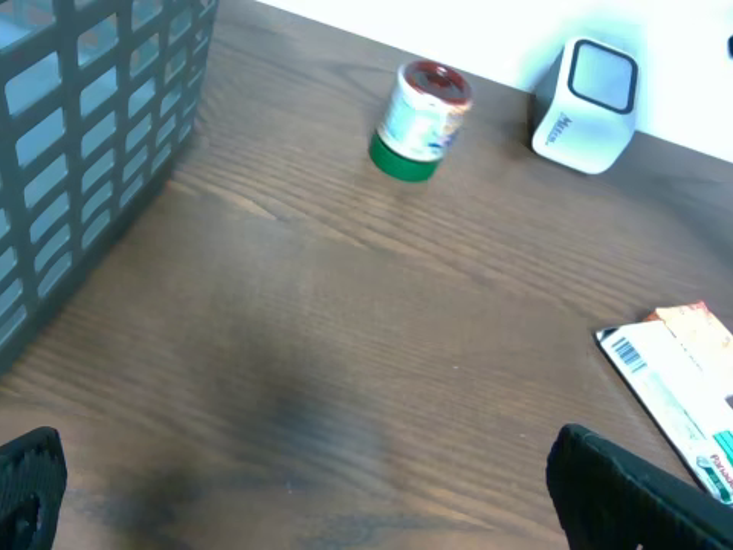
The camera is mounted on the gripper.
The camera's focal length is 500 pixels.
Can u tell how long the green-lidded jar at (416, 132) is 9.7 cm.
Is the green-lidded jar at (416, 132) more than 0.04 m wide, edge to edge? Yes.
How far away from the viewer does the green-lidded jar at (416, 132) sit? 40.8 cm.
